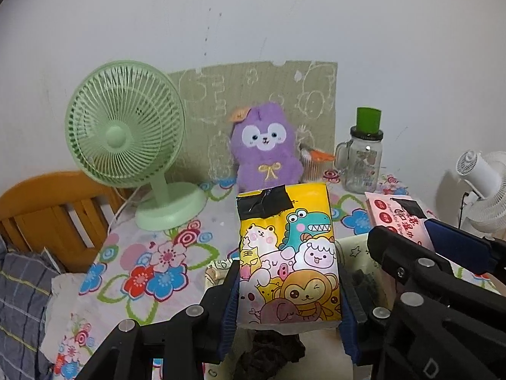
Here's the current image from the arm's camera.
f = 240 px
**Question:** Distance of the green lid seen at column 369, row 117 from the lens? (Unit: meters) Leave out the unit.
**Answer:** 0.423

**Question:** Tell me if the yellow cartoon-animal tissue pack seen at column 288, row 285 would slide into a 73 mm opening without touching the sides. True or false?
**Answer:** true

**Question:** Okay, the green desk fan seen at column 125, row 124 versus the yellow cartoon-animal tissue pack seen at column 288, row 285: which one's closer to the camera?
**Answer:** yellow cartoon-animal tissue pack

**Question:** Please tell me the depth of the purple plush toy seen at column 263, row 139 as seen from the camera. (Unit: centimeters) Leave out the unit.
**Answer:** 45.5

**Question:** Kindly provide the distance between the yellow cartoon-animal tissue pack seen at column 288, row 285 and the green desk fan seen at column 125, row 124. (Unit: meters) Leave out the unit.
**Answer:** 0.322

